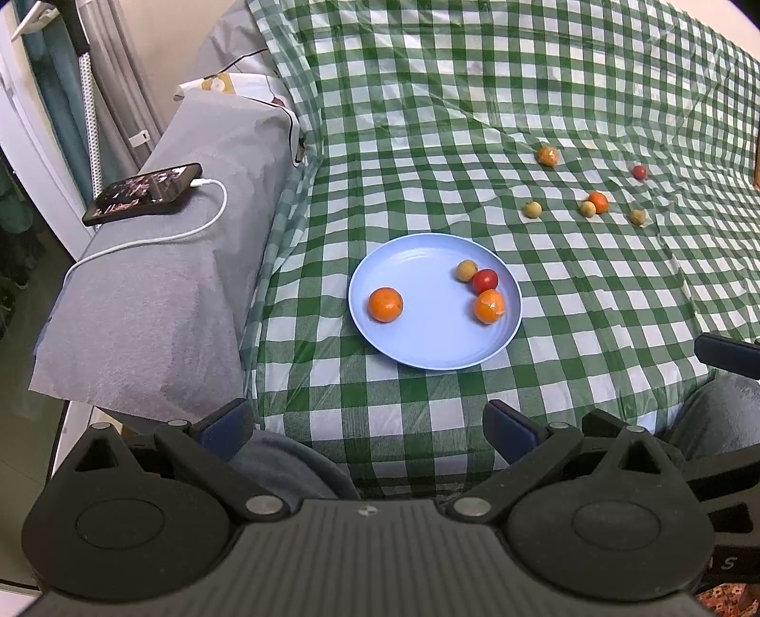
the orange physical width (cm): 4.0
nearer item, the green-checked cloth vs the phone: phone
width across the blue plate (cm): 19.8
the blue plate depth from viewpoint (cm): 37.1
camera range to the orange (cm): 38.0
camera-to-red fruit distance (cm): 39.8
